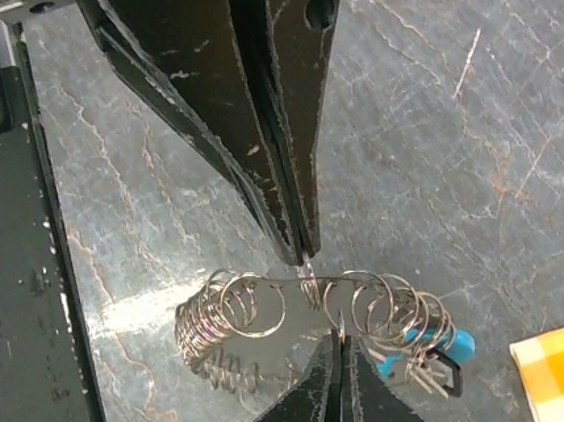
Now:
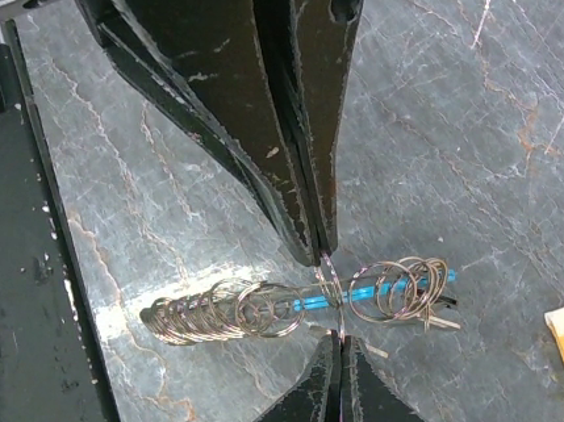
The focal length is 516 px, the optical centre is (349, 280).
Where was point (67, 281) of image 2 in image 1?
[63, 295]
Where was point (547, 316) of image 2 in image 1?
[512, 347]
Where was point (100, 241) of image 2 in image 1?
[97, 257]
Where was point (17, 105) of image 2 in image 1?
[24, 125]
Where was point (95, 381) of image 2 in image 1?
[85, 391]
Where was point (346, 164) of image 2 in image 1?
[333, 198]
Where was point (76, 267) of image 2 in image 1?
[73, 281]
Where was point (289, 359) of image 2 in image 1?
[271, 382]
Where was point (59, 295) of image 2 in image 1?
[55, 307]
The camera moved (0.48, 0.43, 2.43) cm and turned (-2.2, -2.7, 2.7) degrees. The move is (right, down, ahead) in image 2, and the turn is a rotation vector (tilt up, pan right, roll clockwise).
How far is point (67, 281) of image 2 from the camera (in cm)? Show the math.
Same point in image 1: (63, 295)
Lens distortion: small
With the camera's turn undone = (63, 295) rotated by (2.2, 2.7, -2.7) degrees = (95, 288)
Parallax in x = 95 - 67 = 28 px
Pixels from centre = 95 - 349 = -254 px
Depth = (focal length * move right - pixels from centre * move ahead) / parallax = (516 * 0.48 - (-254) * 2.43) / 28 = (247.68 - (-617.22)) / 28 = 864.9 / 28 = 30.9 cm
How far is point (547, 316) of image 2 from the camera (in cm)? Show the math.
Same point in image 1: (512, 347)
Lens distortion: small
With the camera's turn undone = (512, 347) rotated by (2.2, 2.7, -2.7) degrees = (541, 319)
Parallax in x = 541 - 547 = -6 px, too small to triangulate
Estimated depth: about 30.5 cm
